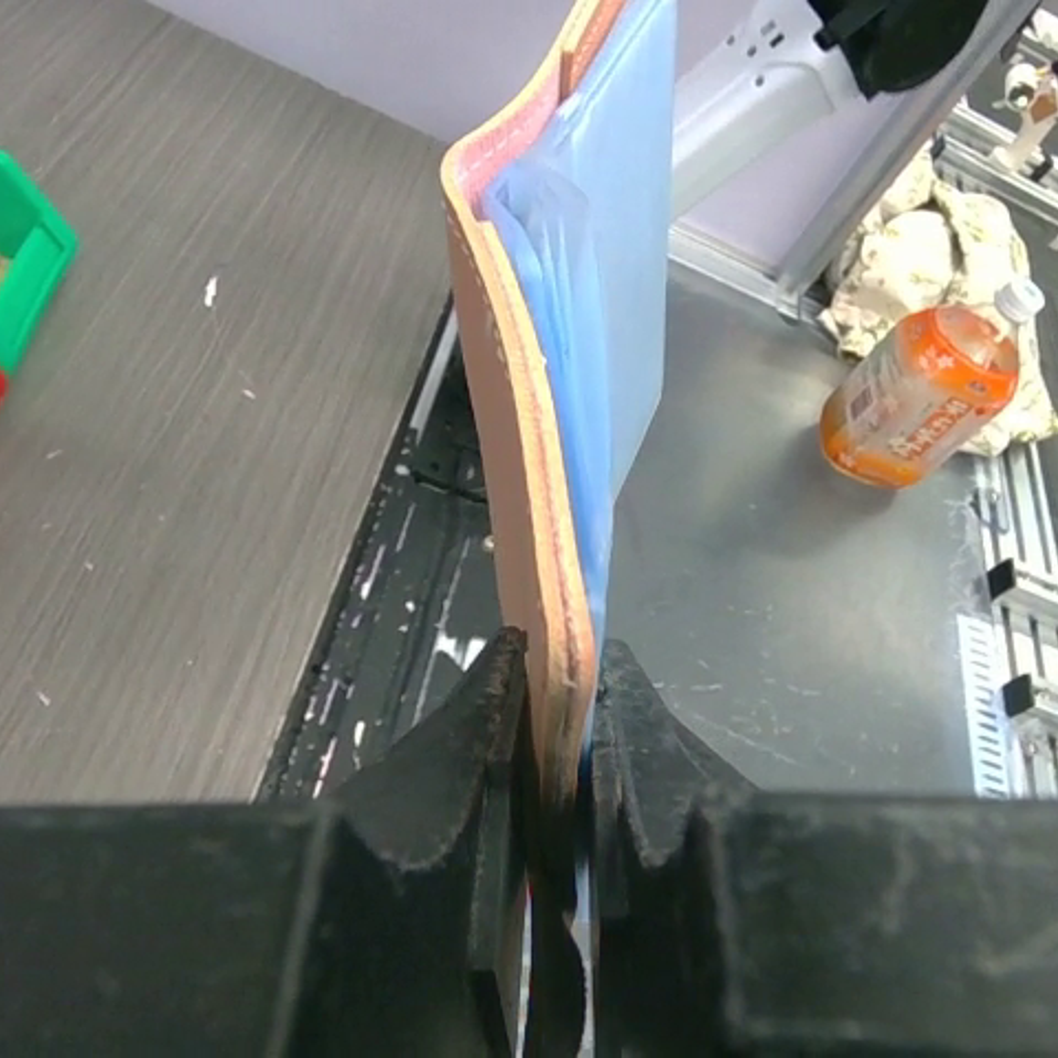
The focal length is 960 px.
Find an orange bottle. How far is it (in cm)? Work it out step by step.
Position in the image: (929, 386)
Endpoints: (845, 471), (1032, 284)
Span in the image = √((1032 - 845)² + (471 - 284)²) = 264 px
Actual span ≈ 19.8 cm
Distance = focal length × actual span / span in the image = 960 × 19.8 / 264 = 72.0 cm
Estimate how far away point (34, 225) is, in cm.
56.9
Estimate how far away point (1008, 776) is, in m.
0.702
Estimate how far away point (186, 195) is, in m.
0.689
